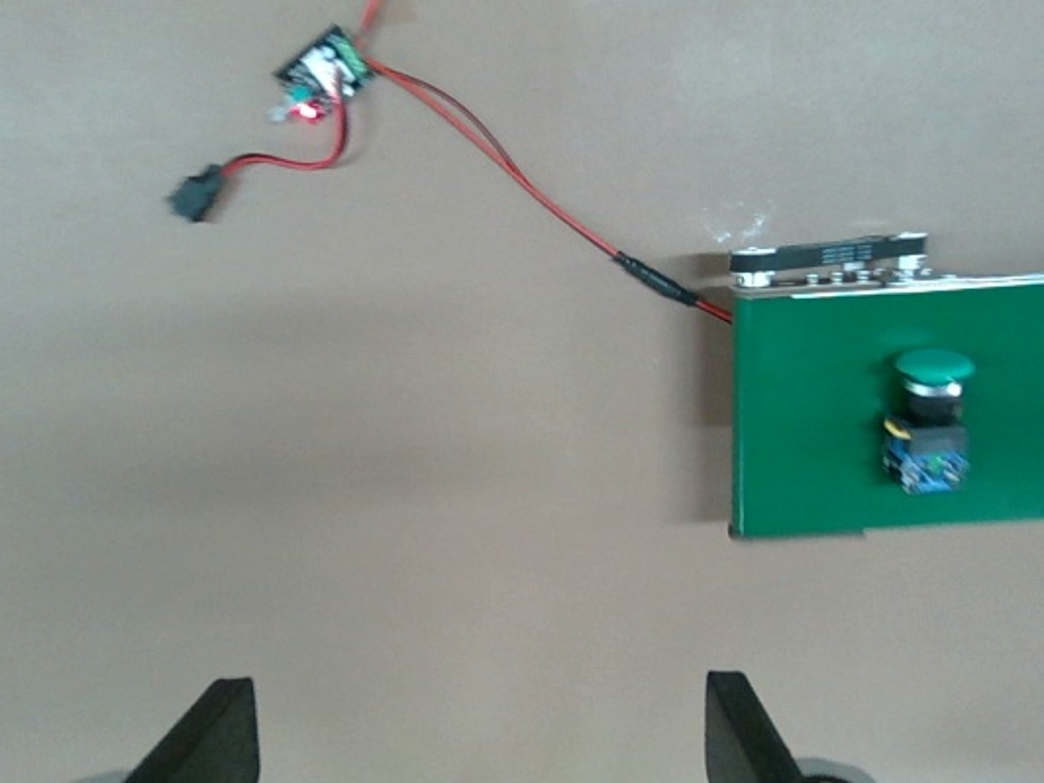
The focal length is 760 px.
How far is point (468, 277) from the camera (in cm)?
49.2
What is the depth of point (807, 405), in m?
0.446
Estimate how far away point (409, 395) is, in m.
0.515
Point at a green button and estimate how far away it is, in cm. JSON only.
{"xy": [935, 367], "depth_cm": 43.0}
